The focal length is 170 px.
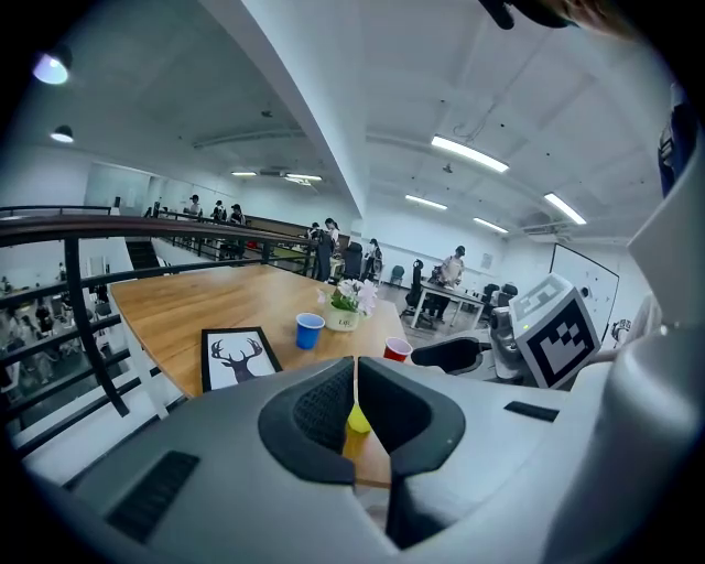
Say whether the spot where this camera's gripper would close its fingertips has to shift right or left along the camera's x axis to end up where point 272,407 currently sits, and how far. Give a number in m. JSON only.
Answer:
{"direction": "left", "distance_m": 0.039}

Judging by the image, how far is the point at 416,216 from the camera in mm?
5485

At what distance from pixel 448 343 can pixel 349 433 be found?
0.696 ft

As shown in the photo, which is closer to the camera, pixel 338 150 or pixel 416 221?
pixel 338 150

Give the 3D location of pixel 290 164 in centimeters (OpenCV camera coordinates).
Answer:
(-205.5, -372.7, 453.9)

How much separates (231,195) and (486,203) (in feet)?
28.681

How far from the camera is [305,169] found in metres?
4.711

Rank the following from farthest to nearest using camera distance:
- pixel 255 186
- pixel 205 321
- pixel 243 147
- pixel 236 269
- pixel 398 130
pixel 255 186, pixel 243 147, pixel 398 130, pixel 236 269, pixel 205 321

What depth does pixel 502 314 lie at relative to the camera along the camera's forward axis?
14.0cm

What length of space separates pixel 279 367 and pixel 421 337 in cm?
262.7

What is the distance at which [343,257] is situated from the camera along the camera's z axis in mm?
3258

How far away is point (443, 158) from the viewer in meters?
2.899

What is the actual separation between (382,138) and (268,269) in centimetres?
358.8

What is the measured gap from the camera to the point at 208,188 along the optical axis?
4.075 meters

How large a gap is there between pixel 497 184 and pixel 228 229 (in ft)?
16.847

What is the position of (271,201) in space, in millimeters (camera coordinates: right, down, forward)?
(-3006, -2898, 5375)

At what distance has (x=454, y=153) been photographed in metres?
2.640

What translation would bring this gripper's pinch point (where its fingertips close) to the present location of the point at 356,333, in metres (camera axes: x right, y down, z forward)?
(-0.001, 0.129, 0.453)

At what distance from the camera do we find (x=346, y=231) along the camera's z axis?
569.2cm

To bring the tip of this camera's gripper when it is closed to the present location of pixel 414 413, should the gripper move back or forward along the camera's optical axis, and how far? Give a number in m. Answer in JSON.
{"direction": "back", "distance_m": 0.052}

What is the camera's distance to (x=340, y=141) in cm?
194.1

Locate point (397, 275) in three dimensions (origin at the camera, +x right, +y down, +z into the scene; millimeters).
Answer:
(1525, -169, 5856)

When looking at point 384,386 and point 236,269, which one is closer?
point 384,386

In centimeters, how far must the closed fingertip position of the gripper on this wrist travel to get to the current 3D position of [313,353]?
33.6

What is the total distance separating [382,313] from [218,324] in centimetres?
69.7

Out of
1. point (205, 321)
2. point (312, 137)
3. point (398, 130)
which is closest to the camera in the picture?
point (205, 321)

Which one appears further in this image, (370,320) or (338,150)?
(338,150)
